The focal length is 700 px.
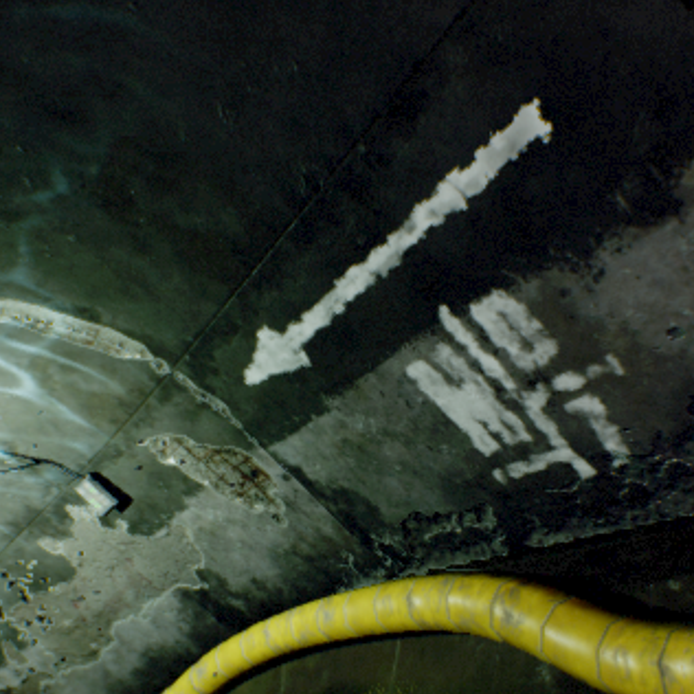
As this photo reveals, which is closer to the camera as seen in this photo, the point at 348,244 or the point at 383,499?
the point at 348,244

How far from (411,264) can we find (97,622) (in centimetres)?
629

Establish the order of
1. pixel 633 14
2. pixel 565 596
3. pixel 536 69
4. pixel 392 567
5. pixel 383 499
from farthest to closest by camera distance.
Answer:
pixel 392 567, pixel 383 499, pixel 565 596, pixel 536 69, pixel 633 14

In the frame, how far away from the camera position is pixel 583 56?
262 centimetres

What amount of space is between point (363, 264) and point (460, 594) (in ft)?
7.53

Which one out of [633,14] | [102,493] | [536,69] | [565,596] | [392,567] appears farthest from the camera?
[102,493]

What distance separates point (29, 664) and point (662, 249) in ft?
26.1

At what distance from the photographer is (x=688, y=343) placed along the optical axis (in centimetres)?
304

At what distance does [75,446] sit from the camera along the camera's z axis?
6780 millimetres

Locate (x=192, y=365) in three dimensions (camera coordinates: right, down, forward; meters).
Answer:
(-1.14, 0.17, 5.32)

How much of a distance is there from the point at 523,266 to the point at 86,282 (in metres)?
2.86

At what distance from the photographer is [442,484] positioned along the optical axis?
463 centimetres

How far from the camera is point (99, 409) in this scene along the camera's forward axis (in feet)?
20.6

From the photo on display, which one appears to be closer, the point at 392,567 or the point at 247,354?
the point at 247,354

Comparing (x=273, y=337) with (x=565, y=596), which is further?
(x=273, y=337)

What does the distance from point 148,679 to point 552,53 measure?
777 centimetres

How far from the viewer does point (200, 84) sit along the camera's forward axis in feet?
10.7

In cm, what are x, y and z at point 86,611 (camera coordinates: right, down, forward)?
(-295, 303, 771)

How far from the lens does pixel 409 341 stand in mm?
3983

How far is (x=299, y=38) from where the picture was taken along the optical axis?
298 cm

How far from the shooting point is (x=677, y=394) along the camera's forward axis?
3.21 metres

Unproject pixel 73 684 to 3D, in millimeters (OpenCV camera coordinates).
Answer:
(-3175, 3935, 7754)

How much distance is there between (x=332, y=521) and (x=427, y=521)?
1.08 metres
